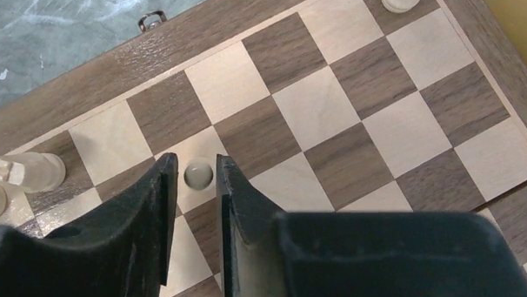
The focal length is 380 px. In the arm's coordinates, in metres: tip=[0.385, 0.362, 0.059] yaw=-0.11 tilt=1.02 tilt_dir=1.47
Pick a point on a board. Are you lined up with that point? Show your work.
Board: at (97, 89)
Where the gripper would land, going straight down: (200, 166)
Gap right in the picture ≈ -0.049 m
Gap up in the picture ≈ 0.037 m
Picture right, in the arm's axes = (cos(yaw), sin(yaw)) = (cos(-0.11), sin(-0.11)) = (0.994, -0.110)
Picture up, in the arm's axes = (-sin(yaw), cos(yaw)) = (0.110, 0.994)
Move = gap right × picture right + gap up × picture up = -0.049 × (0.994, -0.110) + 0.037 × (0.110, 0.994) = (-0.045, 0.042) m
Target = tip + move = (0.385, 0.362) + (-0.045, 0.042) = (0.340, 0.404) m
Length of the move = √((-0.045)² + 0.042²) = 0.062 m
Lined up (within 0.02 m)? 0.062 ≥ 0.02, so no
